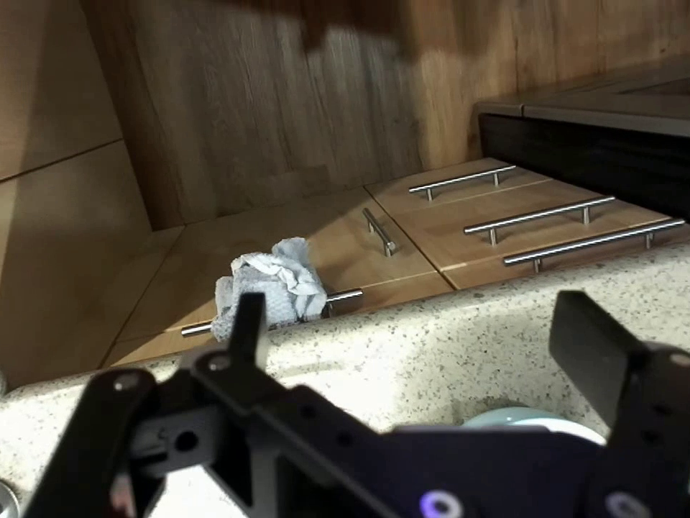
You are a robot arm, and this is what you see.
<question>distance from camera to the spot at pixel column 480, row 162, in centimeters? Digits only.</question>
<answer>121.4</answer>
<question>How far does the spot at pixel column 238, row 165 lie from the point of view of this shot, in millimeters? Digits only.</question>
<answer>1295</answer>
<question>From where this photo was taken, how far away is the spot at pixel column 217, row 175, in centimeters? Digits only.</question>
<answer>129.4</answer>
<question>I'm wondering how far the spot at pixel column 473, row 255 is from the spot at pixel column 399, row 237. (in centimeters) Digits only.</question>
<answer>16.7</answer>
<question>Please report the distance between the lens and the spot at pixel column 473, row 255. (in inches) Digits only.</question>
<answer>26.8</answer>
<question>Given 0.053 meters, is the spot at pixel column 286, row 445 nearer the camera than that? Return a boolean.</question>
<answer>False</answer>
